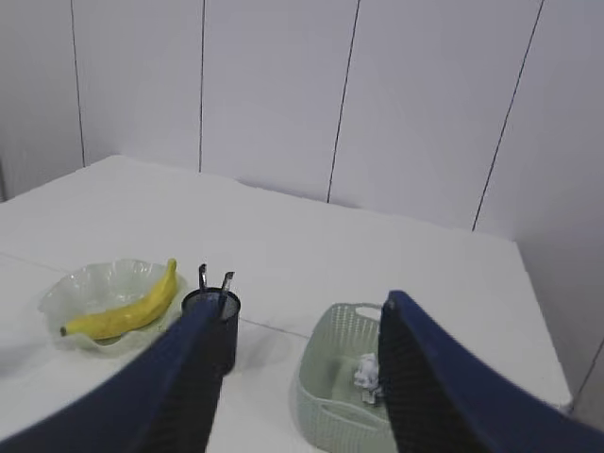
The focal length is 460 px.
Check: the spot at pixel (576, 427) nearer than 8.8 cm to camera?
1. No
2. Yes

2

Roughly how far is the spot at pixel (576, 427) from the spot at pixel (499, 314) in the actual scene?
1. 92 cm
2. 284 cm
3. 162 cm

1

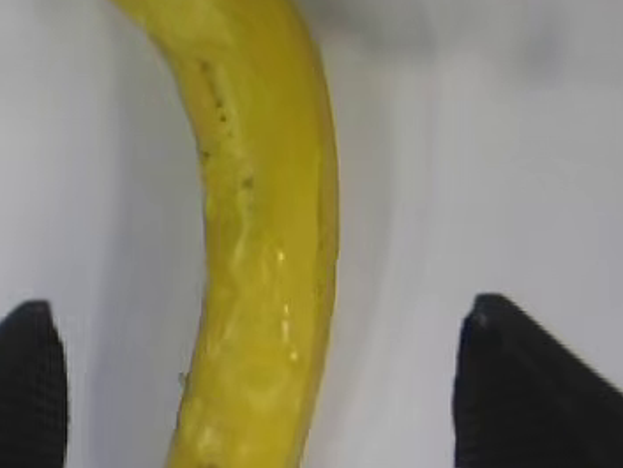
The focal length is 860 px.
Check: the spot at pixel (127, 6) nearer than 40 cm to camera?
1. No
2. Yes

2

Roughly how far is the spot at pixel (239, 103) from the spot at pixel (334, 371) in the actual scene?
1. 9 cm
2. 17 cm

1

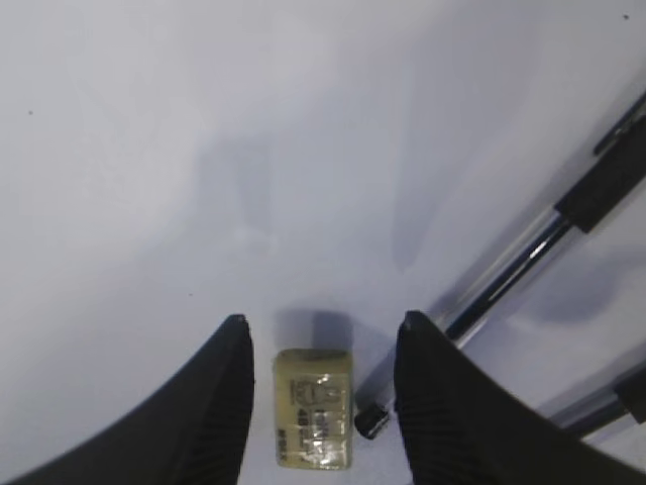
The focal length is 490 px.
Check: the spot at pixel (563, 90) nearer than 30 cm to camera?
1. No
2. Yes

2

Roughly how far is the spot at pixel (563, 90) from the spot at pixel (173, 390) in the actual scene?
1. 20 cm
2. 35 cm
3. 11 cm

3

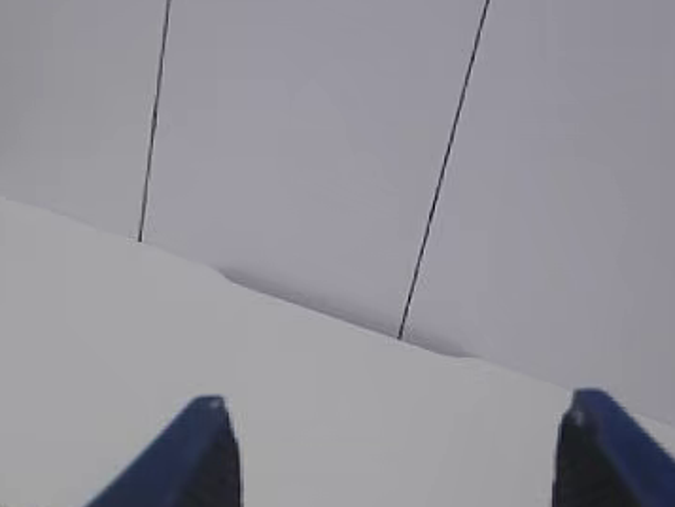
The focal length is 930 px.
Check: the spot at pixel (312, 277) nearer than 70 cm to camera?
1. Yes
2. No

2

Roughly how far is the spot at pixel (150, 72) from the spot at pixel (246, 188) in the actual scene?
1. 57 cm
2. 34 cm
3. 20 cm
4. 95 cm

3

